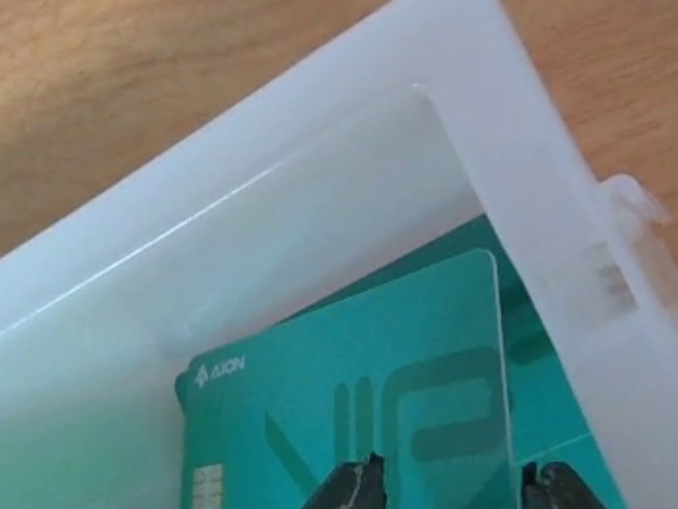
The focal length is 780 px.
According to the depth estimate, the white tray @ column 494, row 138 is 75 mm from the camera.
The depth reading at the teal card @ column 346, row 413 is 123 mm.
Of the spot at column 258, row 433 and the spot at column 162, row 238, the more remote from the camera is the spot at column 258, row 433.
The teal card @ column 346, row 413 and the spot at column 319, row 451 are 8 mm apart.
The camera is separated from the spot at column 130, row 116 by 196 mm.
